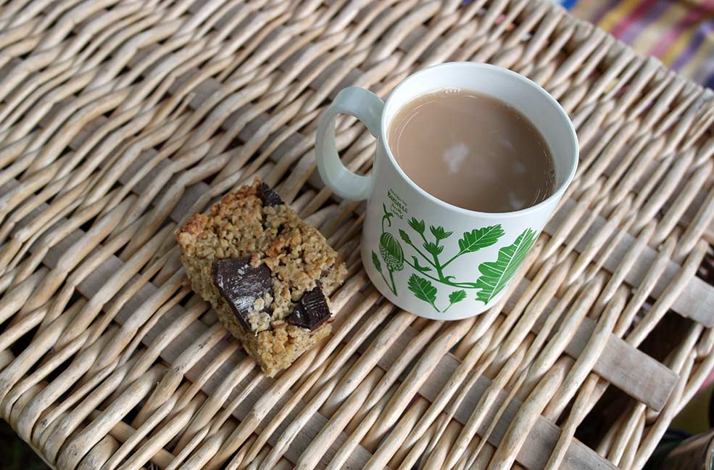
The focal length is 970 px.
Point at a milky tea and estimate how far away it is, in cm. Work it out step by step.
Position in the image: (472, 152)
Endpoints: (393, 120), (554, 184)
Size in pixels = √((554 − 393)² + (184 − 120)²) = 173 px
Actual size ≈ 7.4 cm
Depth = focal length × actual size / size in pixels = 970 × 7.4 / 173 = 41.5 cm
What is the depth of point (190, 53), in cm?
50.7
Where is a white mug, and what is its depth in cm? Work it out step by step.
Position in the image: (429, 225)
Endpoints: (422, 315), (466, 62)
Size in pixels = √((466 − 422)² + (315 − 62)²) = 257 px
Actual size ≈ 10.8 cm
Depth = focal length × actual size / size in pixels = 970 × 10.8 / 257 = 40.8 cm
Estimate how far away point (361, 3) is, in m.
0.529
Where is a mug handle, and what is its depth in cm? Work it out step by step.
Position in the image: (329, 149)
Endpoints: (338, 195), (355, 86)
Size in pixels = √((355 − 338)² + (195 − 86)²) = 110 px
Actual size ≈ 4.9 cm
Depth = focal length × actual size / size in pixels = 970 × 4.9 / 110 = 43.2 cm
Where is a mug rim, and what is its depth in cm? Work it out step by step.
Position in the image: (527, 83)
Endpoints: (382, 115), (578, 162)
Size in pixels = √((578 − 382)² + (162 − 115)²) = 202 px
Actual size ≈ 8.2 cm
Depth = focal length × actual size / size in pixels = 970 × 8.2 / 202 = 39.4 cm
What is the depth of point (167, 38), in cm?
51.6
